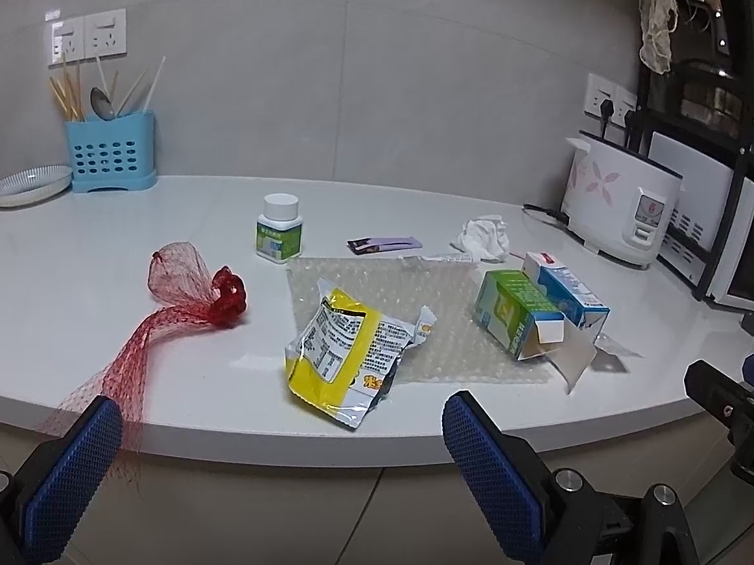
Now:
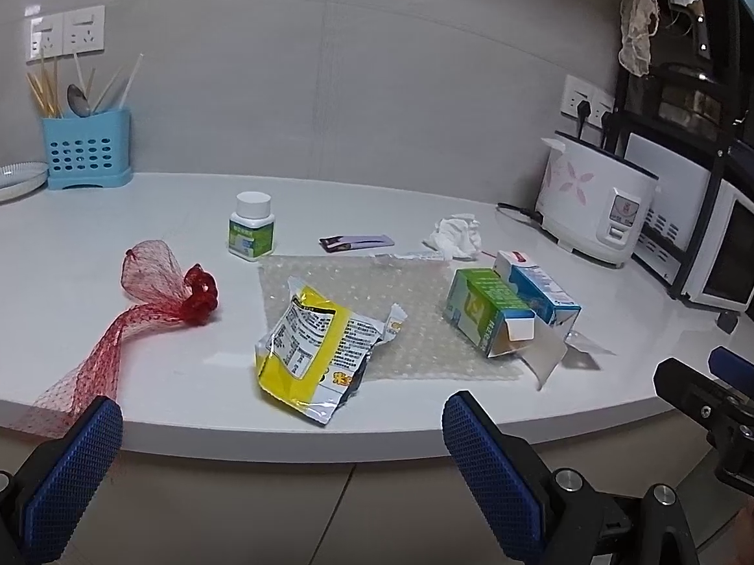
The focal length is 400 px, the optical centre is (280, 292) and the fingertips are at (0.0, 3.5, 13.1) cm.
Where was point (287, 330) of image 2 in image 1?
[317, 333]
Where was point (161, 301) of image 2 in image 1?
[188, 304]
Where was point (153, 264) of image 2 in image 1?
[181, 266]
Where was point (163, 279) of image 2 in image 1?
[191, 281]
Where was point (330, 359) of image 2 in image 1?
[360, 362]
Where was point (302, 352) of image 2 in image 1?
[332, 355]
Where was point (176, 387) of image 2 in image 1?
[203, 390]
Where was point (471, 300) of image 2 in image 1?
[500, 303]
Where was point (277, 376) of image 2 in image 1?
[307, 379]
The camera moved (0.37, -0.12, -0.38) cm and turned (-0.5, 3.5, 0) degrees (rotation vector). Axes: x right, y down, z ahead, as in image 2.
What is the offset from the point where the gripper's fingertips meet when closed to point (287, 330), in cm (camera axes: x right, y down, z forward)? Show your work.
Match in image 1: (317, 333)
Lens distortion: small
Corrected for the turn = (317, 333) rotated by (0.5, -3.5, 0) degrees = (292, 329)
Parallax in x = 292 − 287 = 5 px, too small to triangulate
Depth ≈ 28.7 cm
Right of the camera = (x − centre x) × depth ÷ focal length = (287 − 280) × 28.7 ÷ 400 = 0.5 cm
Down from the camera = (y − centre y) × depth ÷ focal length = (330 − 292) × 28.7 ÷ 400 = 2.7 cm
From the fingertips = (right, down, depth) − fingertips = (0.5, 2.7, 28.7) − (0.0, 3.5, 13.1) = (0.5, -0.8, 15.6) cm
Is that point where the fingertips would close? no
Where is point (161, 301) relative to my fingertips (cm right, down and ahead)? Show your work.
Match in image 1: (188, 304)
Lens distortion: small
Corrected for the turn = (188, 304) rotated by (0.5, -3.5, 0) degrees = (162, 301)
Parallax in x = 162 − 161 = 1 px, too small to triangulate
Depth ≈ 33.6 cm
Right of the camera ≈ -10.4 cm
Down from the camera ≈ 0.8 cm
From the fingertips = (right, down, depth) − fingertips = (-10.4, 0.8, 33.6) − (0.0, 3.5, 13.1) = (-10.4, -2.7, 20.5) cm
Is that point where the fingertips would close? no
